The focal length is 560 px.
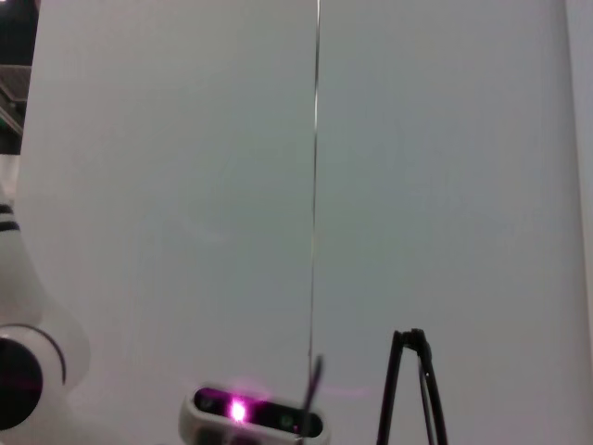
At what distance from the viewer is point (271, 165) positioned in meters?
0.72

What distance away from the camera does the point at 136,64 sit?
74.4 cm

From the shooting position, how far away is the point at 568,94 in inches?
28.79

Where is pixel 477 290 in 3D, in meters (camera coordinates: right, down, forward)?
(0.215, 0.082, 0.693)

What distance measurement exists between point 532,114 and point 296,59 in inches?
12.39

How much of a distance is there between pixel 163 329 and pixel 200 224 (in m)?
0.14

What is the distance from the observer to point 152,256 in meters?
0.69

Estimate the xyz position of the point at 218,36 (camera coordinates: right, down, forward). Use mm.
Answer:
(-113, -249, 751)

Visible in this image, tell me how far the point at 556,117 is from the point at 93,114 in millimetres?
596

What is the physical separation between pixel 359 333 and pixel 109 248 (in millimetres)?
323

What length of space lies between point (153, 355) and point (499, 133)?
513 millimetres

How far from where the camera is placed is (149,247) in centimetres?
69.7

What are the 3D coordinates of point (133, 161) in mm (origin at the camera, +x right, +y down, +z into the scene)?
(-216, -79, 719)

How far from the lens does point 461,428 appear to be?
66.8 centimetres

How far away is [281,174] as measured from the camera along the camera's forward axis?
28.33 inches

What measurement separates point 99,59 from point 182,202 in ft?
0.73

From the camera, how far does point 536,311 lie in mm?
688

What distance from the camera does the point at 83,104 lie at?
0.73 meters
